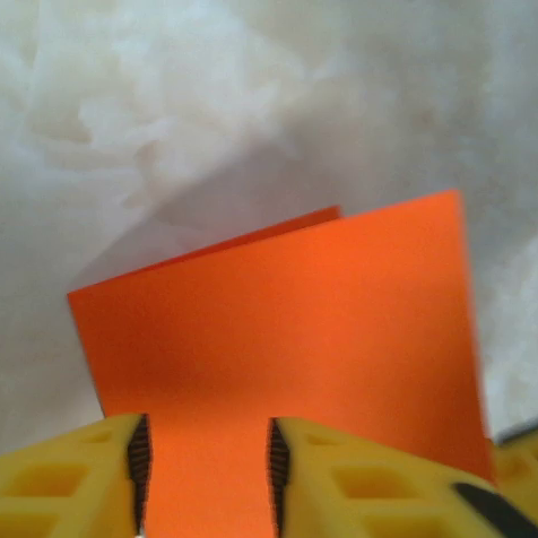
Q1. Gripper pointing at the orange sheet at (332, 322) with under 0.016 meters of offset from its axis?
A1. no

